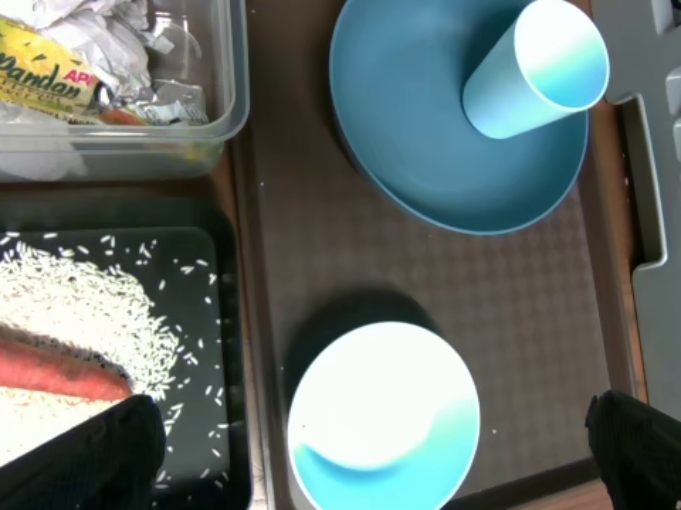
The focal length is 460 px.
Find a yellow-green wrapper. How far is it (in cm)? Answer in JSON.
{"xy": [20, 71], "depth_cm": 24.7}
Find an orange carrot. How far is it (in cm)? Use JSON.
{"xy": [13, 360], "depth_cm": 23.2}
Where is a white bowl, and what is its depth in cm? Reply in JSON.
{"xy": [383, 417], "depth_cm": 31.1}
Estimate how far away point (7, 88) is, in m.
0.24
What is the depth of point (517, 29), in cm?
28.3
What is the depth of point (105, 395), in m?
0.25
